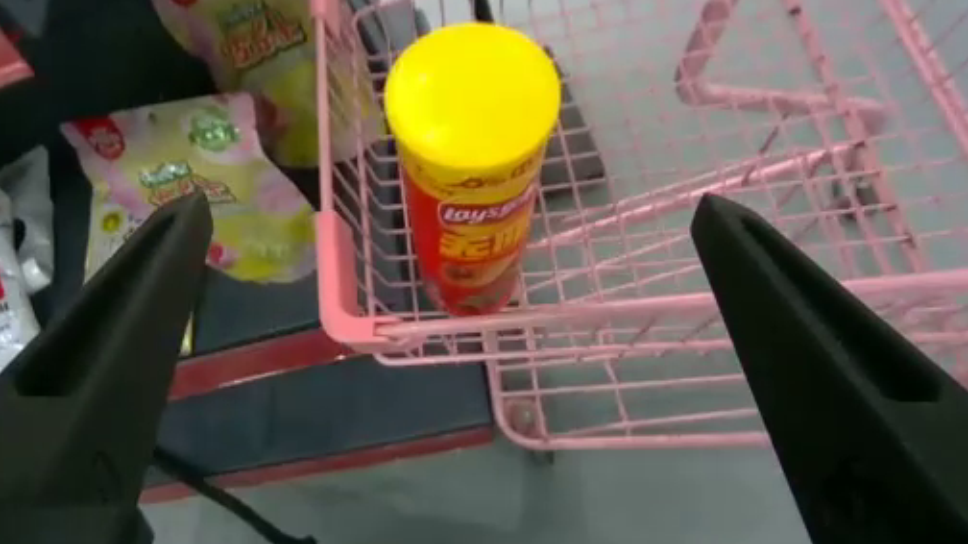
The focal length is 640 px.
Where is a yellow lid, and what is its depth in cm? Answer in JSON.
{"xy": [473, 81], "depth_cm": 24.7}
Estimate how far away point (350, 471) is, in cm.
102.6
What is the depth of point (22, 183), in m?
0.715
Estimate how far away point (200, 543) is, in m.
1.013
